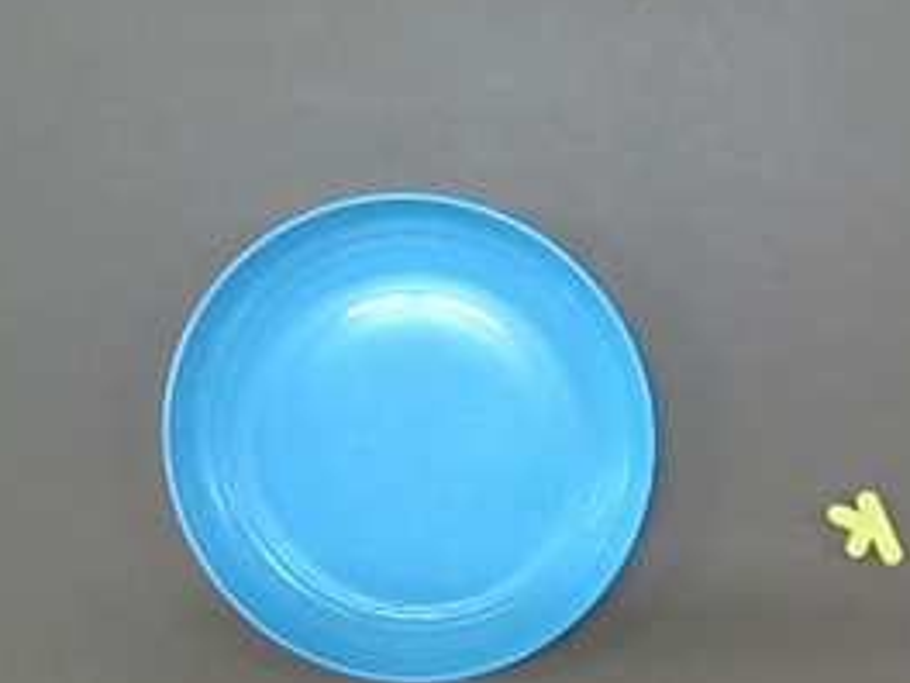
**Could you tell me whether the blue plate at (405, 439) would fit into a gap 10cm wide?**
nope

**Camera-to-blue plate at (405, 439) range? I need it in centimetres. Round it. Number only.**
55

